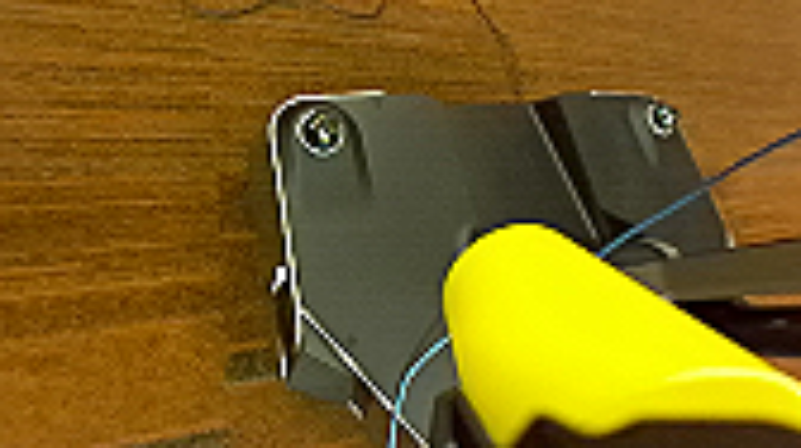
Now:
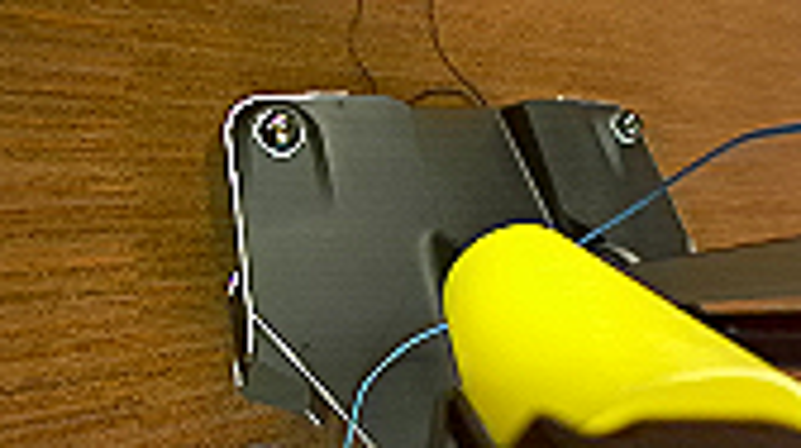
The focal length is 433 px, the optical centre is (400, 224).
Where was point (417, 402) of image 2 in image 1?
hidden
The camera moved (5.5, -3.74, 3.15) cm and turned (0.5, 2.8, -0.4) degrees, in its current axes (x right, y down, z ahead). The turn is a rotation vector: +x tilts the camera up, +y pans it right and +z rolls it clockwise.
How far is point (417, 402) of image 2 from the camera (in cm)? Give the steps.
Match in image 1: hidden, so can't triangulate
Estimated depth ≈ 43.0 cm
